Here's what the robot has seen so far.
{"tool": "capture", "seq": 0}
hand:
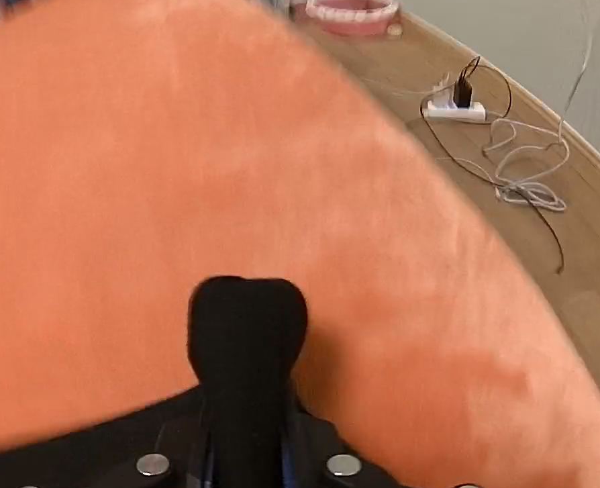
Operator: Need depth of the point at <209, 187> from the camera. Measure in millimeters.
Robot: 194 millimetres.
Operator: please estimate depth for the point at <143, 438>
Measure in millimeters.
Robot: 117 millimetres.
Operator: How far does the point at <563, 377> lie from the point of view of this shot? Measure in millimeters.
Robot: 122 millimetres.
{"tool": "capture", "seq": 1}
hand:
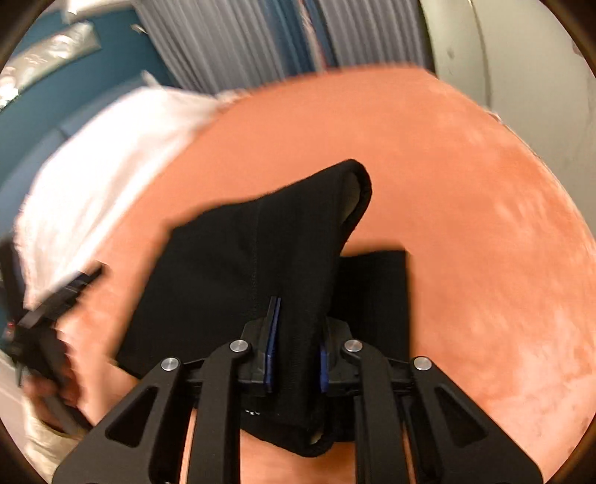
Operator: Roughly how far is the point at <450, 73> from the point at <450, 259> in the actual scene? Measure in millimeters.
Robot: 2571 millimetres.
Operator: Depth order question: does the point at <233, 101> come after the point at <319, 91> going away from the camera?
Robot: Yes.
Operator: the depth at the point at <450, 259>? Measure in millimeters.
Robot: 225 millimetres.
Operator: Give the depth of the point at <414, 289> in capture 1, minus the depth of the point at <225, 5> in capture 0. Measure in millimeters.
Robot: -169 millimetres.
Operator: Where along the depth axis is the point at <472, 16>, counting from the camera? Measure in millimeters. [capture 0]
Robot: 1027 millimetres.
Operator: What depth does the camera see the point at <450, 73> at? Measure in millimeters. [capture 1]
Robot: 1485 millimetres.
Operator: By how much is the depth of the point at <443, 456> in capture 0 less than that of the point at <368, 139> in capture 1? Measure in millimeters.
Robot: 333 millimetres.
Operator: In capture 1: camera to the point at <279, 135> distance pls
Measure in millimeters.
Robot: 585 millimetres.
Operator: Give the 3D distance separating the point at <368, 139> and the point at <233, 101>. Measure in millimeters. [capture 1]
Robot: 1122 millimetres.
